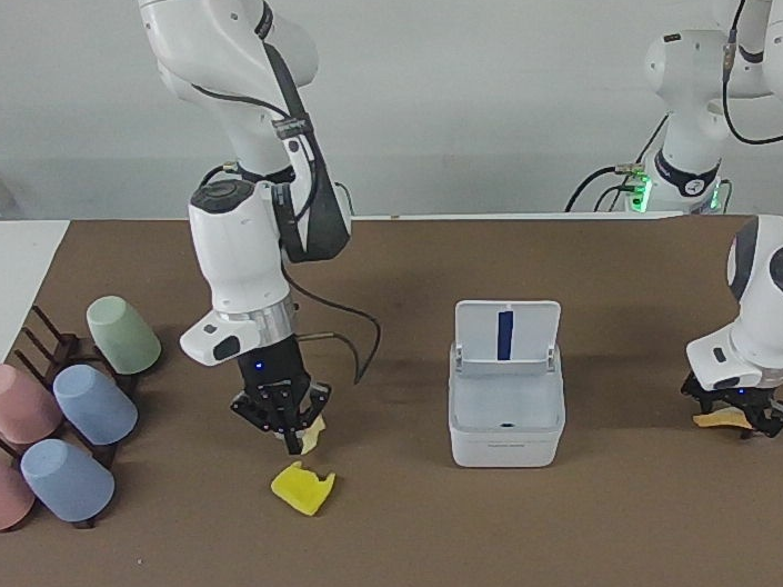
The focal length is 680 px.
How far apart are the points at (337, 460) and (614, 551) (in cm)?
39.6
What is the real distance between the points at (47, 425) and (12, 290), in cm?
32.5
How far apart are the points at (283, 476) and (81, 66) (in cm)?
131.8
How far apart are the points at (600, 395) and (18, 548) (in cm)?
80.8
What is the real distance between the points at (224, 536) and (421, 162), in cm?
131.5
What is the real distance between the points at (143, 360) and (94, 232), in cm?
35.0
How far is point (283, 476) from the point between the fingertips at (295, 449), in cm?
4.0
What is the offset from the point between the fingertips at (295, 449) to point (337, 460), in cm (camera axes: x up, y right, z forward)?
-2.1, 4.7, 3.6
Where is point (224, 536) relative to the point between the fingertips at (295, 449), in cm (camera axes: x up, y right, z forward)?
-10.9, -8.5, -2.8
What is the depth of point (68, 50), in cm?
161.3
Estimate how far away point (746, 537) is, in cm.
90.1
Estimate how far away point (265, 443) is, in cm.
96.7
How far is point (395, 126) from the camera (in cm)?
182.7
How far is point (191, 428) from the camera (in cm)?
98.0
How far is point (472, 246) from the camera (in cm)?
120.6
